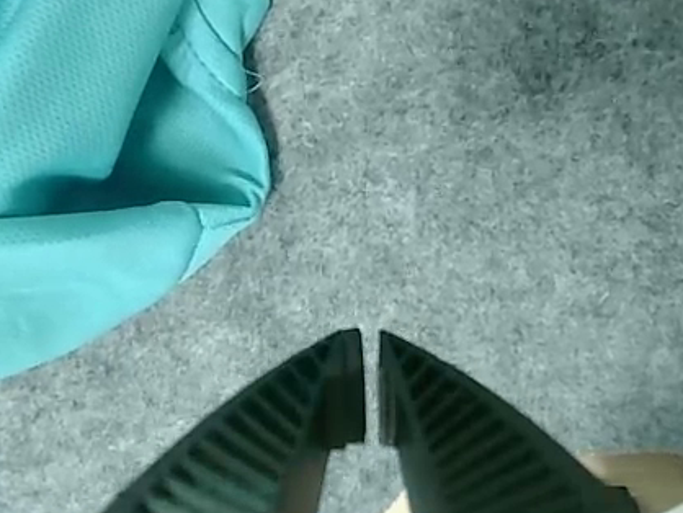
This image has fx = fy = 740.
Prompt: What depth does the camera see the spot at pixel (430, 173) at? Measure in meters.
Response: The spot at pixel (430, 173) sits about 0.208 meters away.

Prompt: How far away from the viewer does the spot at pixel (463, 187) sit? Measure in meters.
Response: 0.209 meters or so.

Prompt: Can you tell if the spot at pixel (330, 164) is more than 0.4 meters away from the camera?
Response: No.

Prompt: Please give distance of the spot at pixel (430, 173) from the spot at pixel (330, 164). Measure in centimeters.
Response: Approximately 2.8 centimeters.

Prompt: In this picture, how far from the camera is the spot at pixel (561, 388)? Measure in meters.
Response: 0.233 meters, roughly.

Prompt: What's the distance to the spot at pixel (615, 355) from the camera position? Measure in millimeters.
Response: Estimated at 227 millimeters.

